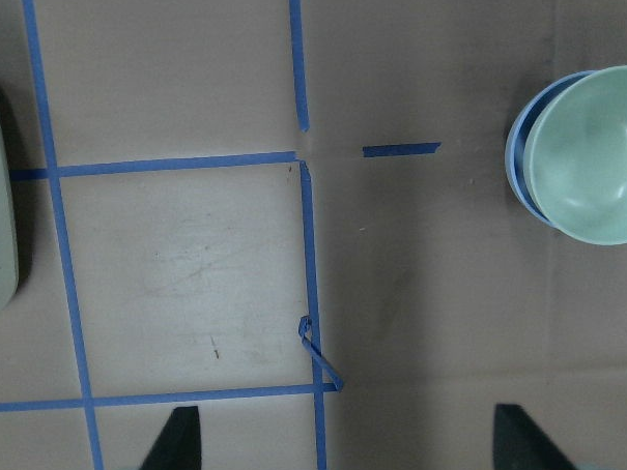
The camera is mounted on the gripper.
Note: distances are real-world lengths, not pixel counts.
The estimated distance from the point at column 50, row 212 to the point at column 218, row 74 is 21 cm.
distance from the point at column 174, row 128 to the point at column 273, row 436 is roughly 33 cm
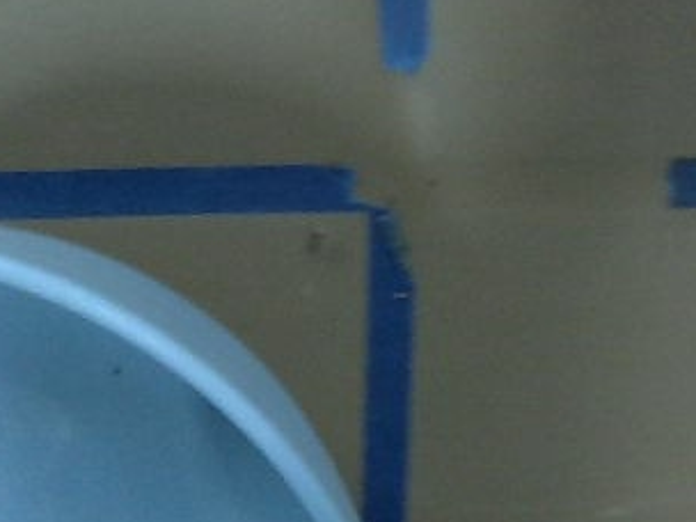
The estimated distance from the point at column 21, row 42 to the point at column 156, row 21 is 3 cm.
distance from the point at column 209, row 429 to the point at column 582, row 310 is roughly 8 cm
